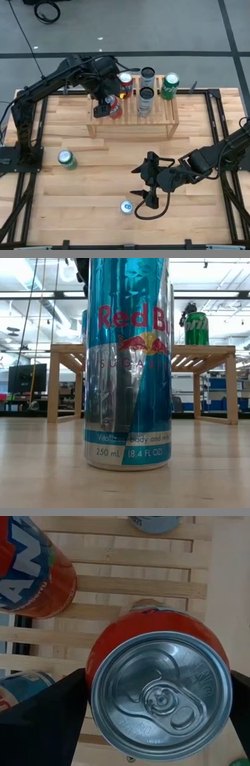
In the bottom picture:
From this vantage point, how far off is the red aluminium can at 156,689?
It's about 88 mm away.

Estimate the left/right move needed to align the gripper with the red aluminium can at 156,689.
Should be 4 mm left.

